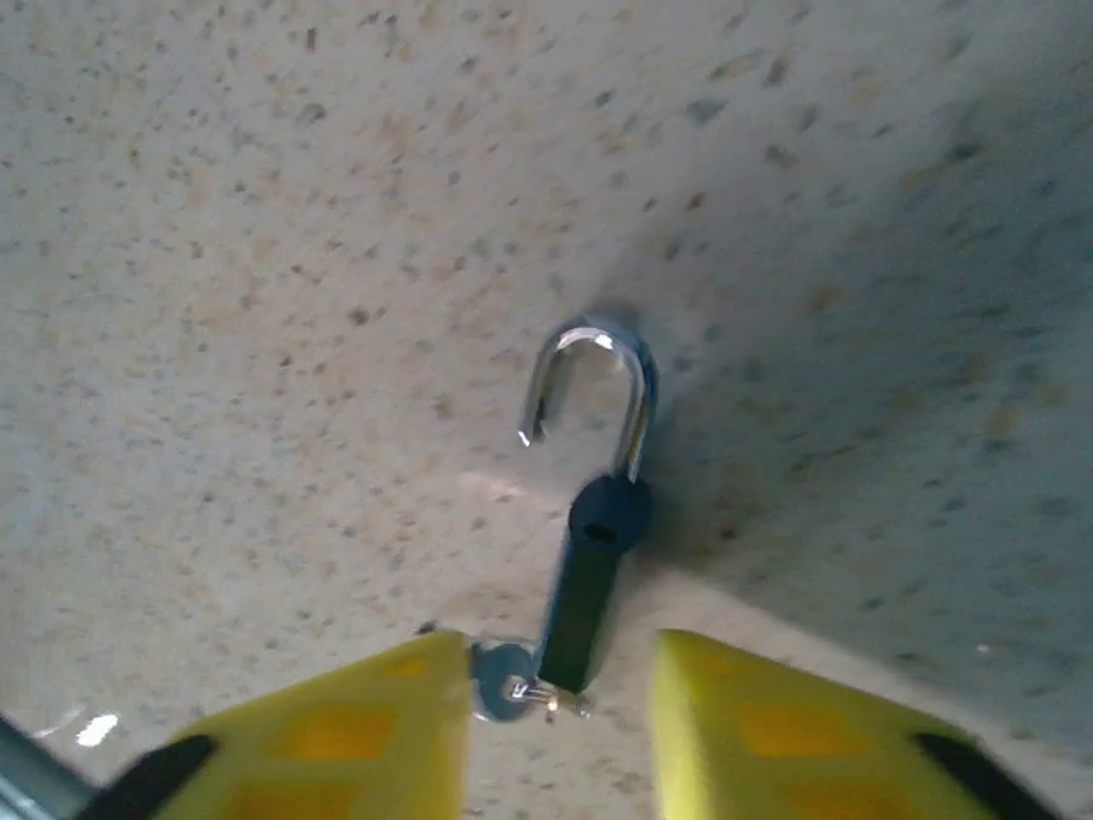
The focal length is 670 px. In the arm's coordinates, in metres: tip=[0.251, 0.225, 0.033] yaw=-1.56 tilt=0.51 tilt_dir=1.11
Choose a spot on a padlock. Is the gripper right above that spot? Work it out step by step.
Padlock: at (590, 573)
Where the gripper would land: (593, 624)
Error right in the image ≈ 0.000 m
Error up in the image ≈ 0.009 m
Image right, in the arm's axes = (cos(yaw), sin(yaw)) = (cos(-1.56), sin(-1.56)) = (0.011, -1.000)
Image up, in the arm's axes = (-sin(yaw), cos(yaw)) = (1.000, 0.011)
Move = error right * image right + error up * image up = 0.000 * (0.011, -1.000) + 0.009 * (1.000, 0.011) = (0.009, 0.000) m
New position = tip + move = (0.251, 0.225) + (0.009, 0.000) = (0.260, 0.225) m
Length of the move = sqrt(0.009^2 + 0.000^2) = 0.009 m
Lined up (within 0.02 m)? 0.009 < 0.02, so yes
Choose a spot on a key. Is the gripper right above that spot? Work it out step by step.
Key: at (499, 689)
Where the gripper would land: (593, 624)
Error right in the image ≈ -0.024 m
Error up in the image ≈ -0.027 m
Image right, in the arm's axes = (cos(yaw), sin(yaw)) = (cos(-1.56), sin(-1.56)) = (0.011, -1.000)
Image up, in the arm's axes = (-sin(yaw), cos(yaw)) = (1.000, 0.011)
Move = error right * image right + error up * image up = -0.024 * (0.011, -1.000) + (-0.027) * (1.000, 0.011) = (-0.027, 0.024) m
New position = tip + move = (0.251, 0.225) + (-0.027, 0.024) = (0.224, 0.249) m
Length of the move = sqrt((-0.027)^2 + 0.024^2) = 0.036 m
Lined up (within 0.02 m)? 0.036 >= 0.02, so no
